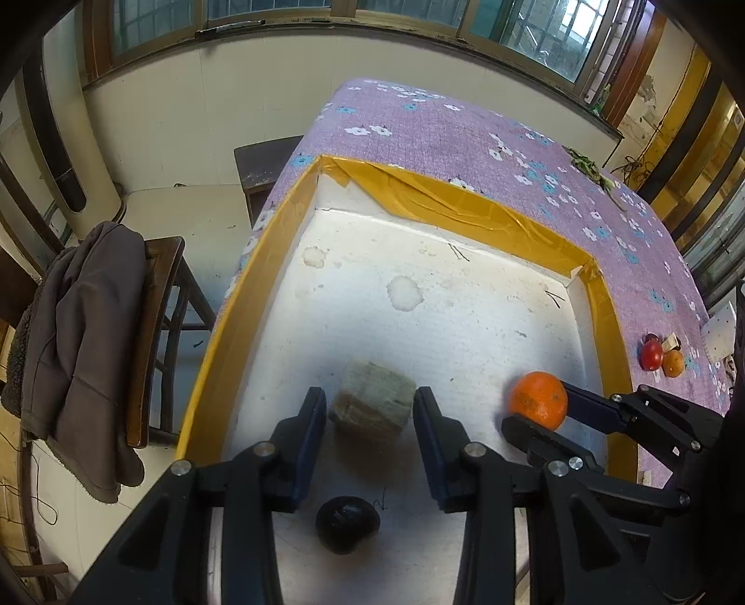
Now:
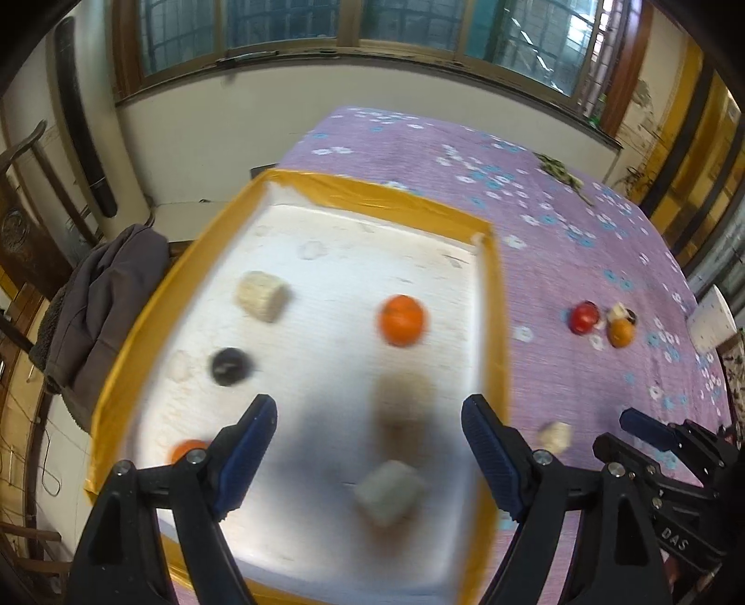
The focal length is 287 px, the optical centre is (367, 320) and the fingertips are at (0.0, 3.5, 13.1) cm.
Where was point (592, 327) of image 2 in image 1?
[658, 363]
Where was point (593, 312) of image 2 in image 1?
[659, 348]
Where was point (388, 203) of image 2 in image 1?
[490, 222]
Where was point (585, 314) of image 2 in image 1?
[656, 352]
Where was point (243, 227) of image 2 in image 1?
[289, 251]
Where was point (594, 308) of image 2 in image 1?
[658, 343]
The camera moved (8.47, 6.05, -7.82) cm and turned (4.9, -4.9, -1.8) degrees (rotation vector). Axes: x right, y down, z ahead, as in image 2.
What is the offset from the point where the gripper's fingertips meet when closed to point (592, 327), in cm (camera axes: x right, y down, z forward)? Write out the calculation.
In image 1: (658, 363)
Lens distortion: too large to triangulate
Estimated depth: about 21.8 cm
Right of the camera: about 22.2 cm
Down from the camera: about 0.7 cm
Offset = (right, down, depth) - fingertips = (22.2, 0.7, 21.8) - (0.0, 3.5, 13.1) = (22.2, -2.8, 8.7) cm
Would closing now pinch that exact spot? no
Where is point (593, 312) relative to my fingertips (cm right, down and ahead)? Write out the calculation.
In image 1: (659, 348)
Lens distortion: too large to triangulate
Estimated depth: about 21.8 cm
Right of the camera: about 22.3 cm
Down from the camera: about -0.8 cm
Offset = (right, down, depth) - fingertips = (22.3, -0.8, 21.8) - (0.0, 3.5, 13.1) = (22.3, -4.3, 8.7) cm
Would closing now pinch that exact spot? no
